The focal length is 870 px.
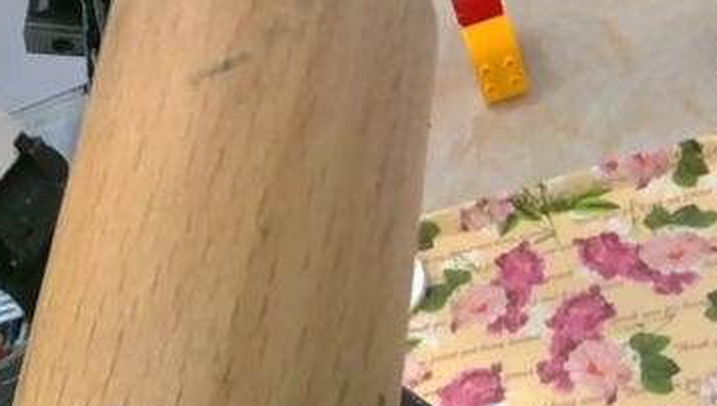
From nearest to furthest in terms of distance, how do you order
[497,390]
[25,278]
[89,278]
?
[89,278], [497,390], [25,278]

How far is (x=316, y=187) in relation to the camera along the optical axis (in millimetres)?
75

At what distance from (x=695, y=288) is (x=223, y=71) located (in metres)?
0.452

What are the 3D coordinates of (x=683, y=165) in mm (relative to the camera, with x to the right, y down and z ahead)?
(187, -22, 542)

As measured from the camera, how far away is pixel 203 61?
75mm

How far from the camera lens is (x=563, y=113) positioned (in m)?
0.613

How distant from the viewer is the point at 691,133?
0.566 meters

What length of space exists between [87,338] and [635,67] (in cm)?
59.8

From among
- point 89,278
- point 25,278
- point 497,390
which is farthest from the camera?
point 25,278

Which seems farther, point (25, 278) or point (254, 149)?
point (25, 278)

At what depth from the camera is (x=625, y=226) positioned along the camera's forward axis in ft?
1.724

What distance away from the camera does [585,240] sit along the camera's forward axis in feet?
1.733

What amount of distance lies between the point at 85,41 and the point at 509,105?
18.61 inches

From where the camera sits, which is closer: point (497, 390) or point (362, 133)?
point (362, 133)

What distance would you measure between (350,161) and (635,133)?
0.532 meters

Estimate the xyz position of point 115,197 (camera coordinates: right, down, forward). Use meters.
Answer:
(-0.021, 0.000, 0.074)

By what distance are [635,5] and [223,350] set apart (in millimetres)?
655

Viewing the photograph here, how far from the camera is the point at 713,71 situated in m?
0.597

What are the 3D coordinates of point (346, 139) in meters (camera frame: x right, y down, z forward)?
(-0.001, -0.006, 0.078)

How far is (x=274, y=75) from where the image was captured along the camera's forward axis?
0.248 ft

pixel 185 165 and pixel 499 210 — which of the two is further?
pixel 499 210

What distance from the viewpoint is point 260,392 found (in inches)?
2.73
